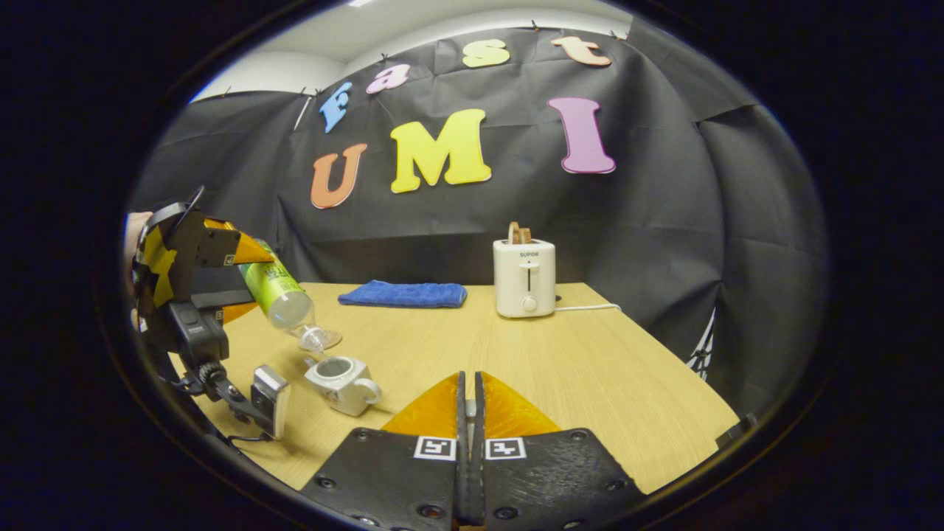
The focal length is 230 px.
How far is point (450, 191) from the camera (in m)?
0.689
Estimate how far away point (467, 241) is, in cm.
70.3
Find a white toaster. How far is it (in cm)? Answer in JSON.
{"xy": [526, 271], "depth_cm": 45.0}
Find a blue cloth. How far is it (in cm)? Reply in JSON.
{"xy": [378, 293], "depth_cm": 61.8}
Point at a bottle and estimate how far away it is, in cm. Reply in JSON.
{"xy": [286, 304], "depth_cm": 18.6}
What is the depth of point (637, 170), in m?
0.499
